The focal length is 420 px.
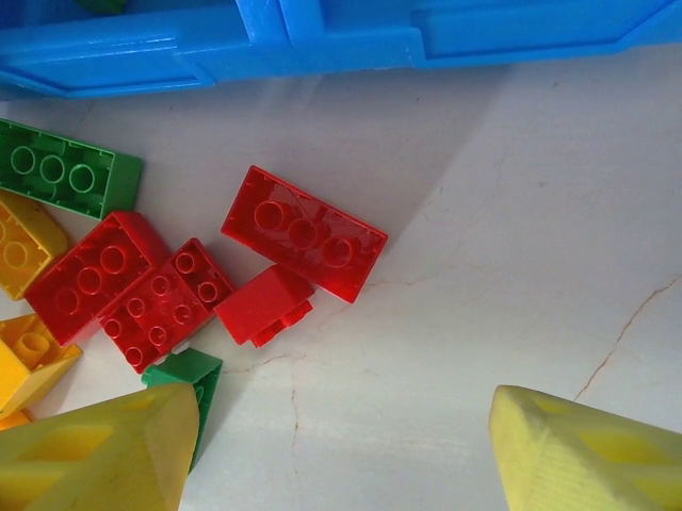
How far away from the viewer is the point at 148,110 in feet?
0.665

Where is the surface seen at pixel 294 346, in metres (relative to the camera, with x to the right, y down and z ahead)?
(-0.021, 0.043, 0.199)

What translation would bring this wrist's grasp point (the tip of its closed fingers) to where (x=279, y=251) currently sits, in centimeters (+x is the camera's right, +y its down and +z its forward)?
(-2.6, -3.5, 8.0)

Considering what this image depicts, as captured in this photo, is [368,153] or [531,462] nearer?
[531,462]

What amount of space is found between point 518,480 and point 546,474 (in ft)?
0.041

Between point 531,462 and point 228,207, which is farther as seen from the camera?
point 228,207

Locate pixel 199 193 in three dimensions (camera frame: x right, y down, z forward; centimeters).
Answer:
(-6.7, -3.0, 20.1)

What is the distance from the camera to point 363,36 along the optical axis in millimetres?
129

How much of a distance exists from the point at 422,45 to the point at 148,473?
0.140 meters

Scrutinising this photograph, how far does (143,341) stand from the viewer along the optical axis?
0.629 ft

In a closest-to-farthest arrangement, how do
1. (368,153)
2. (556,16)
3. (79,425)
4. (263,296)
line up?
(79,425)
(556,16)
(263,296)
(368,153)

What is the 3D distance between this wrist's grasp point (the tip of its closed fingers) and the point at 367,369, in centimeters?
10.3

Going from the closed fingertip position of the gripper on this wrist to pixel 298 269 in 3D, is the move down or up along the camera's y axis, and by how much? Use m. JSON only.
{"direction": "up", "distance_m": 0.028}

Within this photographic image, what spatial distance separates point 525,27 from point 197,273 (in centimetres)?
15.8

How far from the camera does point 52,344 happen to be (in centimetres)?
21.2

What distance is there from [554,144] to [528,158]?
1.2cm

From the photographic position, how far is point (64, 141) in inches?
7.45

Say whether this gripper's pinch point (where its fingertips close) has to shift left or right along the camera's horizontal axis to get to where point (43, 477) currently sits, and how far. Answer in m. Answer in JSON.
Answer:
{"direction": "left", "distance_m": 0.043}

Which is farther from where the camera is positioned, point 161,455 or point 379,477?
point 379,477

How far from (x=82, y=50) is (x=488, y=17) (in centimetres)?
13.9

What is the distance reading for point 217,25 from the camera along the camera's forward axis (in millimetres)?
136

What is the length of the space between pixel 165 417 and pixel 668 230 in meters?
0.194

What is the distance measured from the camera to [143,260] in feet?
0.615

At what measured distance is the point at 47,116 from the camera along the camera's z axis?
0.696ft

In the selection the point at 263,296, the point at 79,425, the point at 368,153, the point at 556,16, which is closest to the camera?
the point at 79,425

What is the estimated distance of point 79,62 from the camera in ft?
0.502

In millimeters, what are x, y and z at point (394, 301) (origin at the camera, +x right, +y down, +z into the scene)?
(25, 21, 189)
